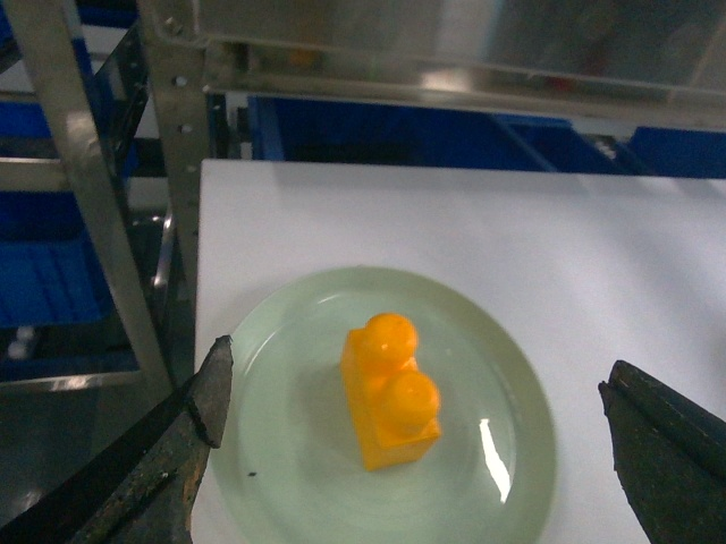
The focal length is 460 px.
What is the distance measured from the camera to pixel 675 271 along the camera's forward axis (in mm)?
403

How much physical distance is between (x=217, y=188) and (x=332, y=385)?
0.607 feet

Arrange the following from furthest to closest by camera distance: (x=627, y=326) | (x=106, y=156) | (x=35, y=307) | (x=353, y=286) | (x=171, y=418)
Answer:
(x=35, y=307) → (x=106, y=156) → (x=627, y=326) → (x=353, y=286) → (x=171, y=418)

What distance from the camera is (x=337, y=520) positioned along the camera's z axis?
0.703 ft

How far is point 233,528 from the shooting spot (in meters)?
0.206

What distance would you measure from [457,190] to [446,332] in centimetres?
16.5

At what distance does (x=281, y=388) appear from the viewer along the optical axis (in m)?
0.249

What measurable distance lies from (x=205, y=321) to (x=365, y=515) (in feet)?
0.459

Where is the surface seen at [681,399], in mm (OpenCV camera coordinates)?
(58, 22, 85)

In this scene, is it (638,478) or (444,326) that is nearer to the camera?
(638,478)

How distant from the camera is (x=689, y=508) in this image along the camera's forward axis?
0.078 meters

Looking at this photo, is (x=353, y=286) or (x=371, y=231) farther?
(x=371, y=231)

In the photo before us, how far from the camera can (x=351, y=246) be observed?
335mm

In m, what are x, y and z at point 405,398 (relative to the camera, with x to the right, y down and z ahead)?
(0.014, 0.051, 0.199)

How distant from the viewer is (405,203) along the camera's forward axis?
1.256 ft

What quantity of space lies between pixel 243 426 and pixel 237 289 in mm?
91

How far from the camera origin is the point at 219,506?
0.691 feet
